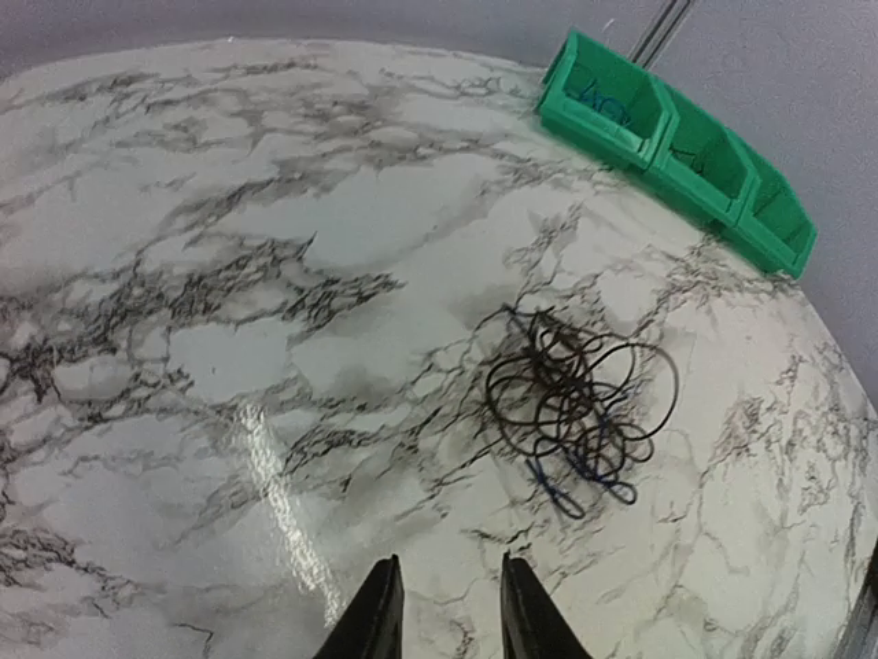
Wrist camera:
so is the wad at pixel [582, 407] left of the tool tip or what
Yes or no?
No.

Robot, how far forward along the tool axis is the wad at pixel [582, 407] from your fingertips? I need it in centimeters. Round it.
The forward offset of the wad at pixel [582, 407] from the gripper's fingertips along the gripper's pointing direction is 15 cm.

